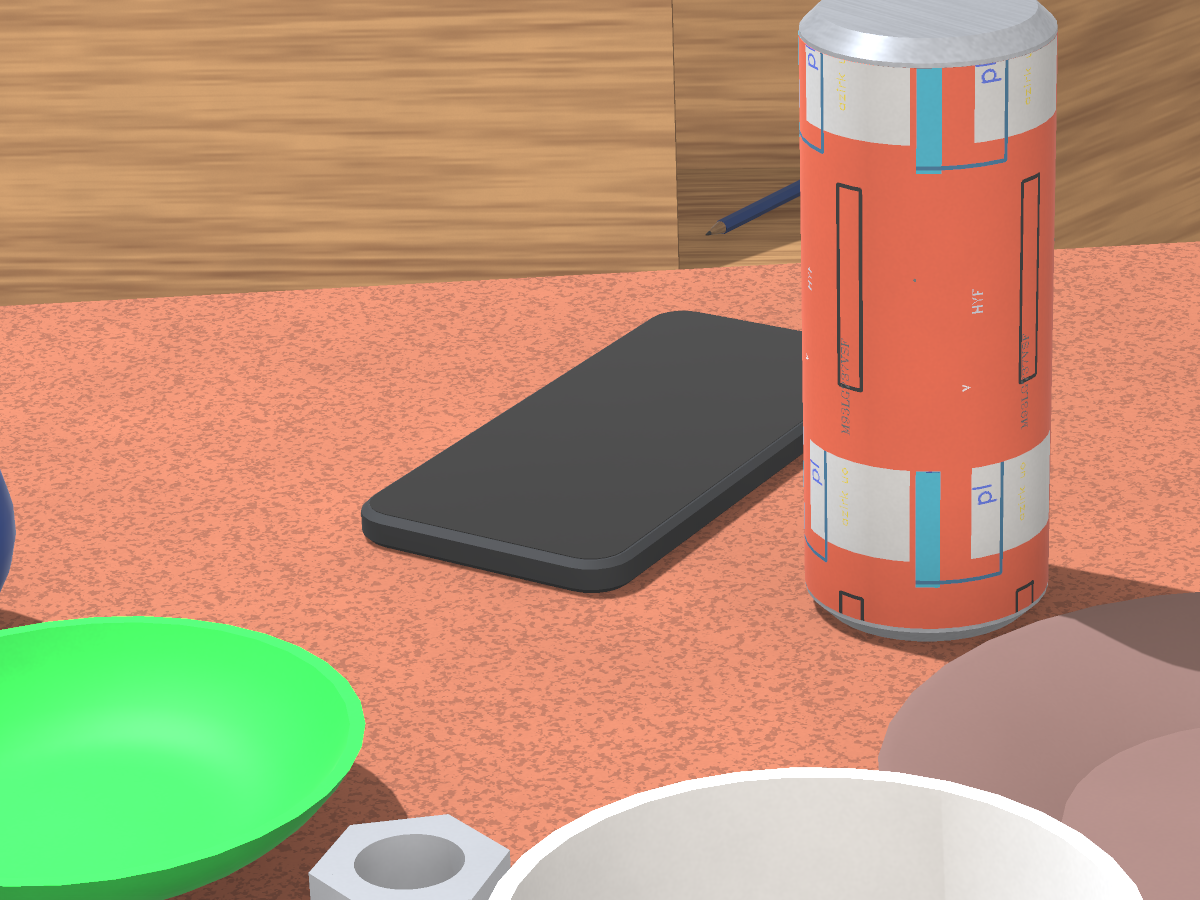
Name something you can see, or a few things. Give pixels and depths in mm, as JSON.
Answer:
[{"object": "can", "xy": [927, 310], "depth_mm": 738}]

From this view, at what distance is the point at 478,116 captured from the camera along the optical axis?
2050 millimetres

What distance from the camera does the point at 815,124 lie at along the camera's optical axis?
0.738 m

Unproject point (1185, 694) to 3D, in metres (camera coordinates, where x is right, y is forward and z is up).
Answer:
(0.118, 0.729, -0.049)

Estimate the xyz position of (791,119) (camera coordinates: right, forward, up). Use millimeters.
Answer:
(119, 2249, 206)

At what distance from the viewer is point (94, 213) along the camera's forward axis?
208.6 cm

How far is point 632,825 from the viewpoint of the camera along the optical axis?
1.719 ft

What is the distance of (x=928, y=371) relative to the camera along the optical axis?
0.743 m

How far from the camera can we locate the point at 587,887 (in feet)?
1.705

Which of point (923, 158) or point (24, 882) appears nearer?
point (24, 882)

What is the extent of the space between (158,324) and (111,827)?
283 mm

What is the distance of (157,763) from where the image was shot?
0.724 metres

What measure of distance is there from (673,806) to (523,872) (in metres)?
0.030

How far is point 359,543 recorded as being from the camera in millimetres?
828

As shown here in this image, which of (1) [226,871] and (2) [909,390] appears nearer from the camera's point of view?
(1) [226,871]

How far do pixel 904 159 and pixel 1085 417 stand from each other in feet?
0.570

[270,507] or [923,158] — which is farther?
[270,507]

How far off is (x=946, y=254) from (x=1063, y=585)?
0.099m
